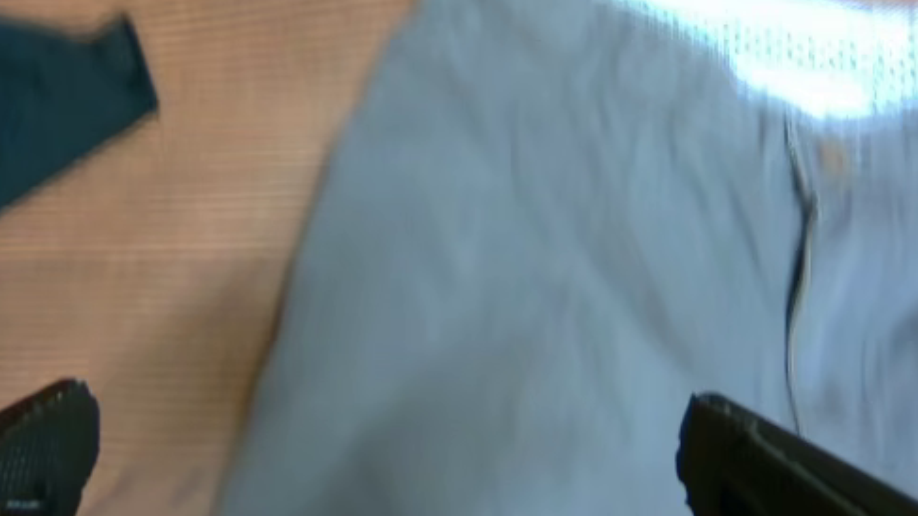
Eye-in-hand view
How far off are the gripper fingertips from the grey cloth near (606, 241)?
20.8 cm
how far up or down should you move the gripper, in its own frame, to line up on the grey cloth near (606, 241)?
6.8 cm down
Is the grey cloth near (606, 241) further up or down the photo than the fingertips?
up
